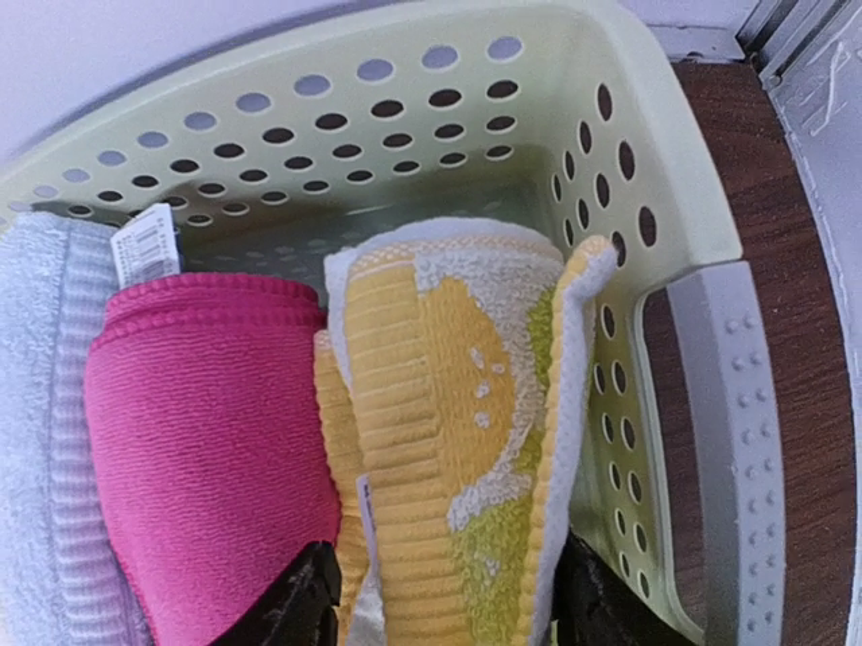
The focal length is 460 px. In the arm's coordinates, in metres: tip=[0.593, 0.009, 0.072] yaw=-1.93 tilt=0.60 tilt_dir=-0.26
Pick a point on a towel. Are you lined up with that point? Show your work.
Towel: pixel (217, 490)
Going straight down, the gripper lands at: (445, 564)
Error right in the picture ~ -0.051 m
Error up in the picture ~ 0.016 m
Picture right, in the arm's axes = (cos(yaw), sin(yaw)) = (cos(-1.93), sin(-1.93)) = (-0.352, -0.936)
Picture up, in the arm's axes = (-sin(yaw), cos(yaw)) = (0.936, -0.352)
Move = error right * picture right + error up * picture up = -0.051 * (-0.352, -0.936) + 0.016 * (0.936, -0.352) = (0.033, 0.042) m
Target = tip + move = (0.593, 0.009) + (0.033, 0.042) = (0.626, 0.051) m
Length of the move = sqrt(0.033**2 + 0.042**2) = 0.053 m
Lined up (within 0.02 m)? 0.053 >= 0.02, so no
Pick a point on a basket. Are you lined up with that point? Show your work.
Basket: pixel (536, 113)
Going straight down, the gripper lands at: (445, 564)
Error right in the picture ~ 0.027 m
Error up in the picture ~ 0.114 m
Picture right, in the arm's axes = (cos(yaw), sin(yaw)) = (cos(-1.93), sin(-1.93)) = (-0.352, -0.936)
Picture up, in the arm's axes = (-sin(yaw), cos(yaw)) = (0.936, -0.352)
Move = error right * picture right + error up * picture up = 0.027 * (-0.352, -0.936) + 0.114 * (0.936, -0.352) = (0.097, -0.065) m
Target = tip + move = (0.593, 0.009) + (0.097, -0.065) = (0.690, -0.056) m
Length of the move = sqrt(0.097**2 + (-0.065)**2) = 0.117 m
Lined up (within 0.02 m)? 0.117 >= 0.02, so no
